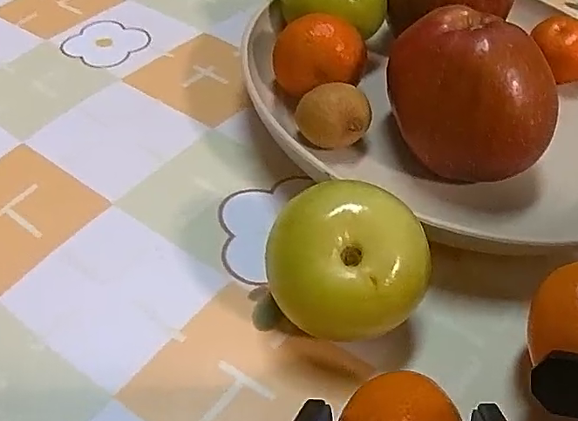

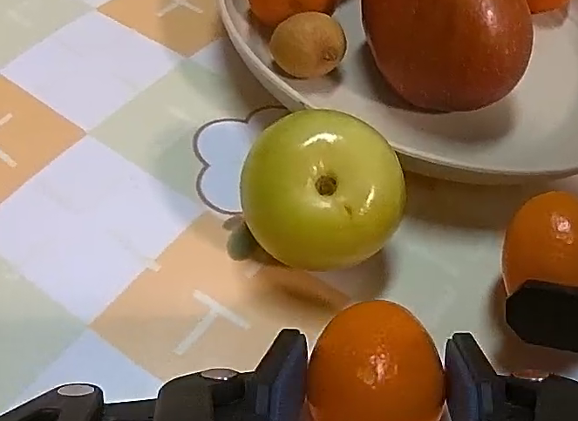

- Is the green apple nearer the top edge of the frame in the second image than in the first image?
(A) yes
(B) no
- A
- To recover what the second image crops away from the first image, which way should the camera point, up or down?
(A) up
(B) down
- A
